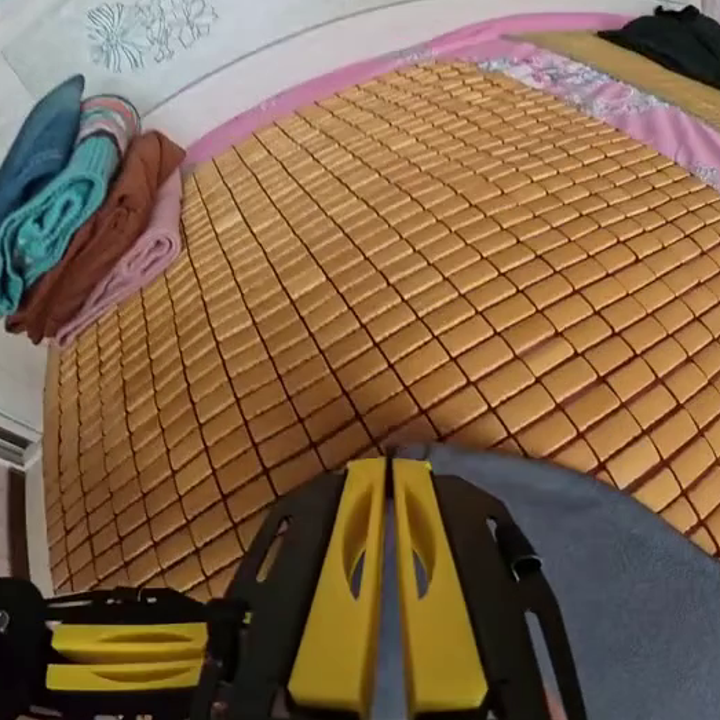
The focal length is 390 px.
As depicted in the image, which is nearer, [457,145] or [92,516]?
[92,516]

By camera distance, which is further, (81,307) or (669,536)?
(81,307)

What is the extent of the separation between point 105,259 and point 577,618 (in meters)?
0.577

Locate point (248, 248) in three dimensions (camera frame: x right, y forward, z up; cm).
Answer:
(-12.3, 42.5, 12.7)

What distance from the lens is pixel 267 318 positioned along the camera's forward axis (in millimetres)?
355

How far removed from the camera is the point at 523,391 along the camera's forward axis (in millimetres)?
250

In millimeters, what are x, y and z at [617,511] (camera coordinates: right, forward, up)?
(159, 190, -84)

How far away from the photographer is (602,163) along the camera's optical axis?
1.204 ft

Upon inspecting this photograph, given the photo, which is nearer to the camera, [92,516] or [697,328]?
[697,328]

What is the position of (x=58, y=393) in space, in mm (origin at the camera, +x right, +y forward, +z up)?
(-393, 422, -18)

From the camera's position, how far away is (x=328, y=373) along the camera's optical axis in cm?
30.4

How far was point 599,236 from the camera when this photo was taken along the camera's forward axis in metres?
0.307

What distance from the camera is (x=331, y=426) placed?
27.7 centimetres

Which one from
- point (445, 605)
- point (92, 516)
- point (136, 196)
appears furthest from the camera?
point (136, 196)

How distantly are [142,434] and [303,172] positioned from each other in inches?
14.29

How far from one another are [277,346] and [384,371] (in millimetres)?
101

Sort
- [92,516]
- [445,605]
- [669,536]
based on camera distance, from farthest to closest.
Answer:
1. [92,516]
2. [669,536]
3. [445,605]

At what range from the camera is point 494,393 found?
0.254m

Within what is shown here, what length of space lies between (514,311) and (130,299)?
44.7cm

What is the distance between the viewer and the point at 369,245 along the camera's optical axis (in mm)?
367

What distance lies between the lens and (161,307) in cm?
42.4

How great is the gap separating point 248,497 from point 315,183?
36.8 cm

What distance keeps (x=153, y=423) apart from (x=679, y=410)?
43.4cm
